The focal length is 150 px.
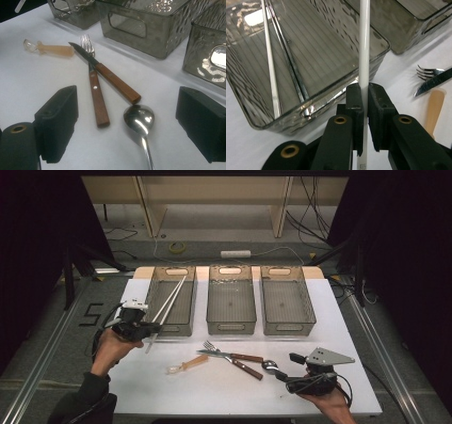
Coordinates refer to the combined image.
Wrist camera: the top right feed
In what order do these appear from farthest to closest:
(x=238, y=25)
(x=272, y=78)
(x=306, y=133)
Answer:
(x=238, y=25) → (x=272, y=78) → (x=306, y=133)

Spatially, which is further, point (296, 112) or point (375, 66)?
point (375, 66)

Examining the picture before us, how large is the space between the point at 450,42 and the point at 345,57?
0.644 feet

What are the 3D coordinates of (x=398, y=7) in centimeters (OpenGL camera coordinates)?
(7.6, 10.0, -19.2)

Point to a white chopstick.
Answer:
[364, 53]

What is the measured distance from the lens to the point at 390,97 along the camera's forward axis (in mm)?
219

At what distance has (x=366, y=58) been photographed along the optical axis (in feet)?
0.27

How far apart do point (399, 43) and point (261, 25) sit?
0.23 meters

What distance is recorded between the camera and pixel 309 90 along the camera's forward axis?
222 millimetres

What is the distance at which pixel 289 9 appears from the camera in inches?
11.21

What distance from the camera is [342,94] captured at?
0.19 m

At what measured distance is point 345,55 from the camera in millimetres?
246

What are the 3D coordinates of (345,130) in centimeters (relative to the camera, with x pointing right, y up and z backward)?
(0.3, -1.8, -6.2)

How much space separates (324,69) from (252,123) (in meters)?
0.13

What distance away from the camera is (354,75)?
158mm

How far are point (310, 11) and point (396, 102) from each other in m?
0.22

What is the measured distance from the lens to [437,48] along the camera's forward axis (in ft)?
0.84

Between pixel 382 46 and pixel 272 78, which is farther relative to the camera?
pixel 272 78
